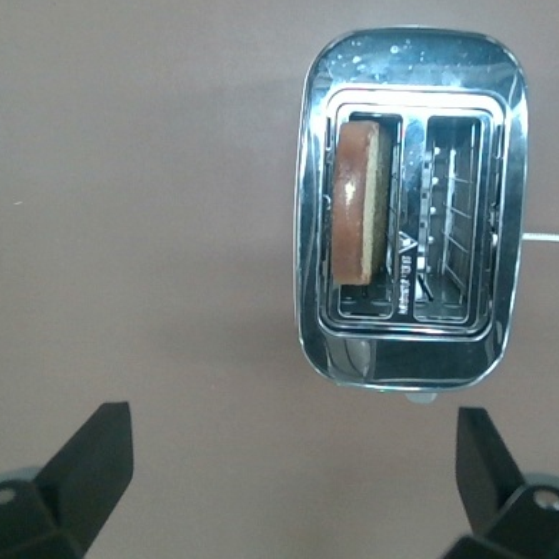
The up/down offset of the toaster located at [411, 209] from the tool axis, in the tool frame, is 0.04m up.
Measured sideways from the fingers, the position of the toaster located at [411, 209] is 0.06m right.
